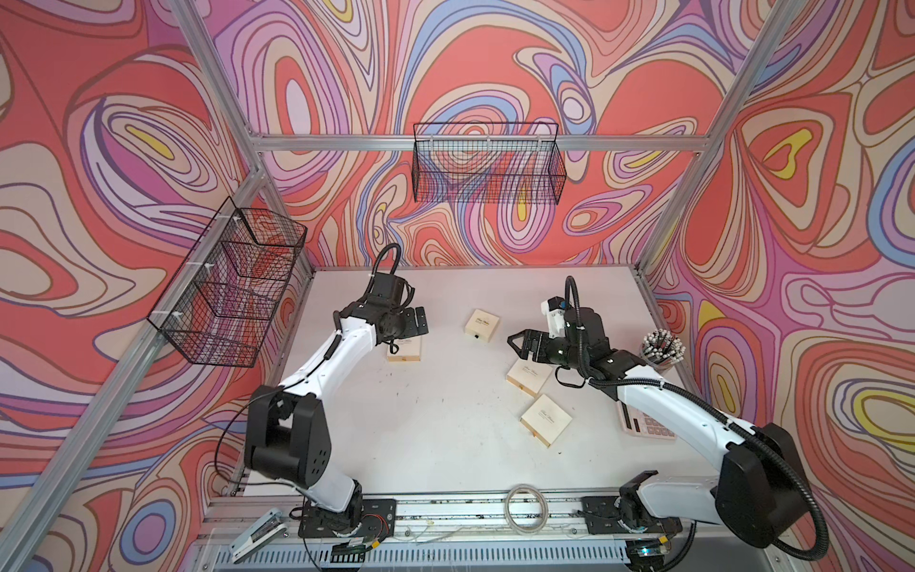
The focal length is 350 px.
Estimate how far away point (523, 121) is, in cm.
89.9
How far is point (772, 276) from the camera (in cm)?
73.8
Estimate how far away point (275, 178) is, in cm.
98.9
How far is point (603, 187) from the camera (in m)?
1.04
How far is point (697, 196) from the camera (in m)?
0.99
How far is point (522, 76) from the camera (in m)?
0.82
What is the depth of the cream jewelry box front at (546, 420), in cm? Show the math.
Edge pixels: (533, 433), (559, 406)
Real size ≈ 9.5 cm
Apparent size = √((559 - 533)² + (433 - 406)²) = 37 px
Depth = focal length · real size / apparent size = 350 · 9.5 / 37 = 89.9 cm
